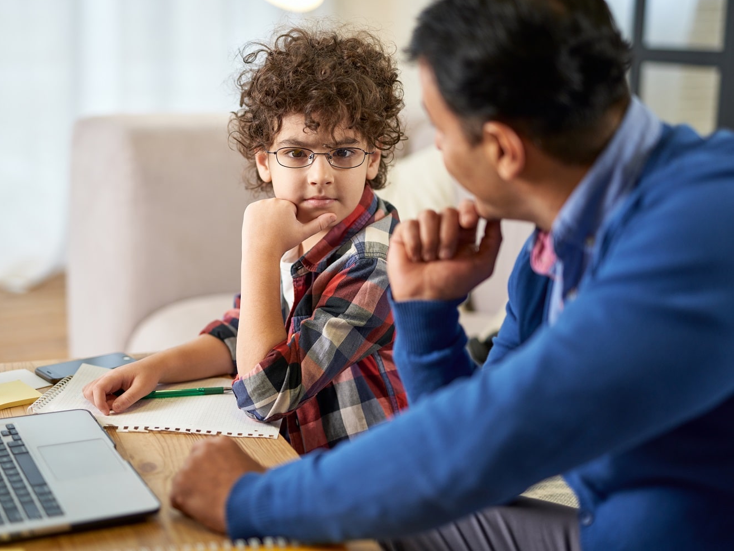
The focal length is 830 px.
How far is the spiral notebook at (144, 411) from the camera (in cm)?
105.6
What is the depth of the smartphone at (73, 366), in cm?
123.4
